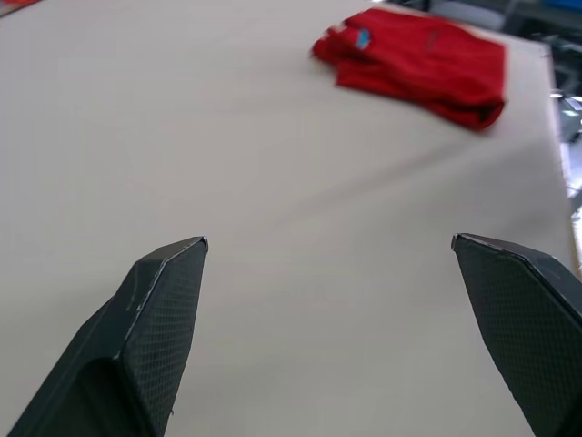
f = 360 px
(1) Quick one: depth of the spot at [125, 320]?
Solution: Approx. 6.0 centimeters
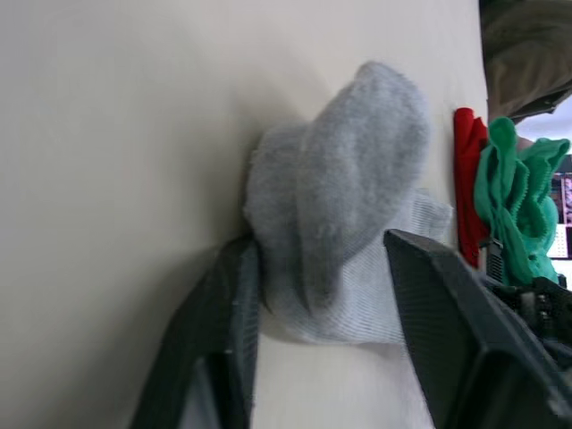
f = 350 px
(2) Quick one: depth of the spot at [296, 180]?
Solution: Approx. 8.1 centimeters
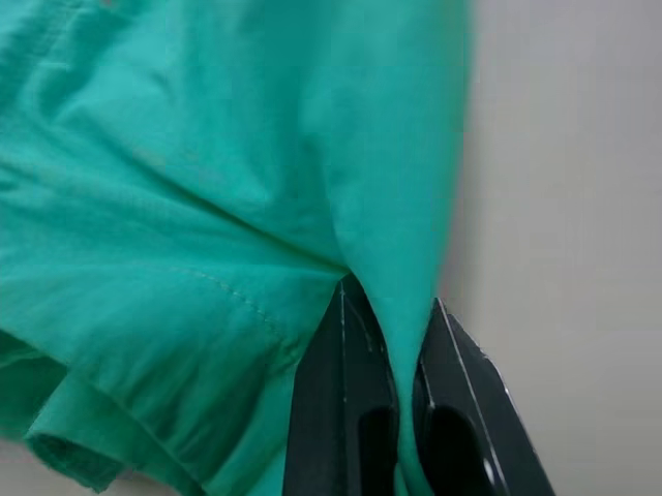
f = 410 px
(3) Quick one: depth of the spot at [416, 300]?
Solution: Approx. 7.2 centimeters
